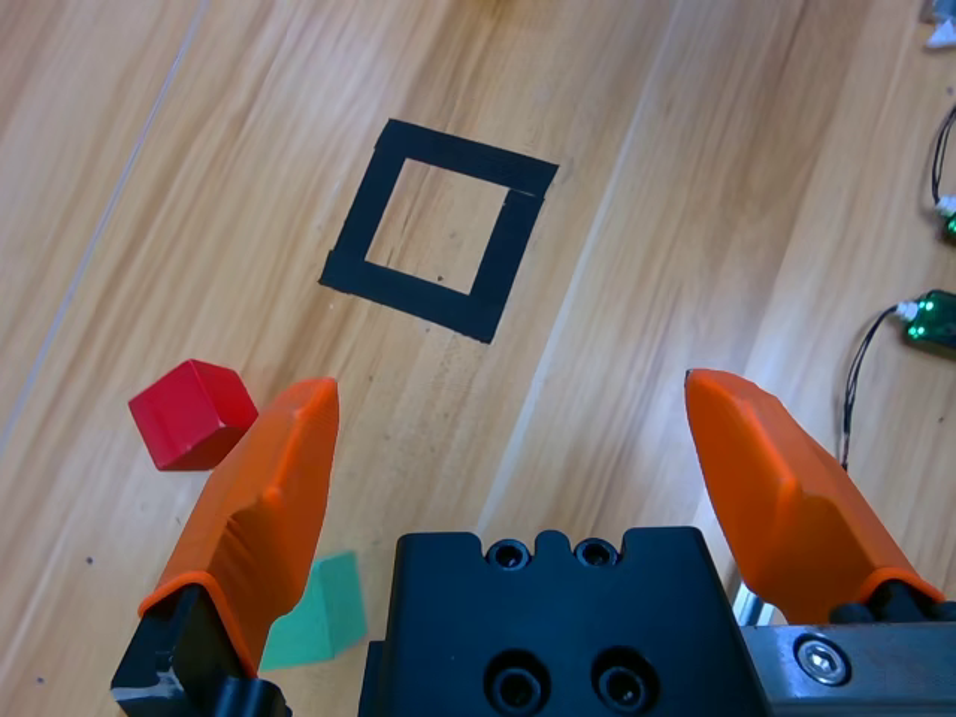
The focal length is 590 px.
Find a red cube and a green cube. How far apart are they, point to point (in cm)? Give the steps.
Red cube: pixel (191, 414), depth ≈ 28.0 cm
Green cube: pixel (321, 613), depth ≈ 25.1 cm
Offset across the image ≈ 10.8 cm
Depth offset = 28.0 − 25.1 = 2.9 cm
Distance = √(offset across the image² + depth offset²) = √(10.8² + 2.9²) = 11.2 cm
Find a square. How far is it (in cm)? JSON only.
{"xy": [407, 293], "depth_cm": 31.2}
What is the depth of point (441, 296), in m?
0.308
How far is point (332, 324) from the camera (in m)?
0.317
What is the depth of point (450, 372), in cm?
30.0
